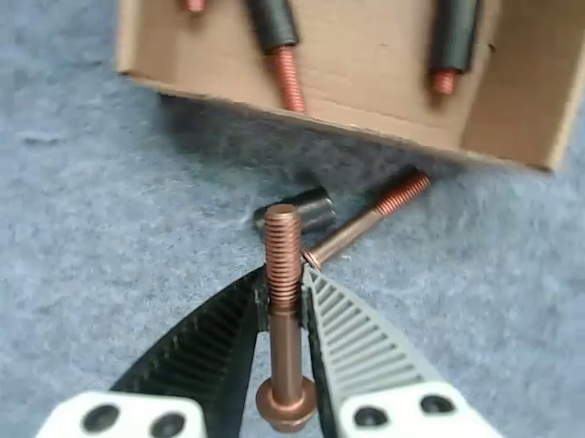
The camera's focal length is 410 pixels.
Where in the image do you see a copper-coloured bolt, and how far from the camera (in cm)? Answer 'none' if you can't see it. (285, 319), 11.7 cm
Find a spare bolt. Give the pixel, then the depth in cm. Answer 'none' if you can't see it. (366, 220), 19.0 cm
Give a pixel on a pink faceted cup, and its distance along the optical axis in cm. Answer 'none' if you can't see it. none
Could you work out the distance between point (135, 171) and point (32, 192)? My estimate is 4.7 cm.
